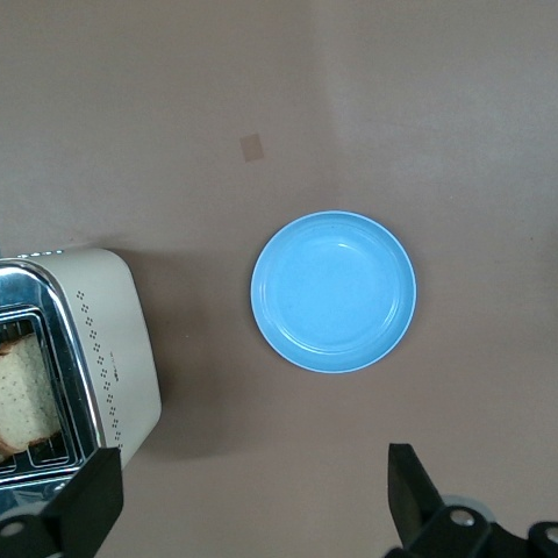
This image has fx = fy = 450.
Which side edge of the frame is the toaster farthest from: left or right? Right.
If this photo were printed mirror-reversed across a two-page spread, which page would the toaster be on, right or left? Right.
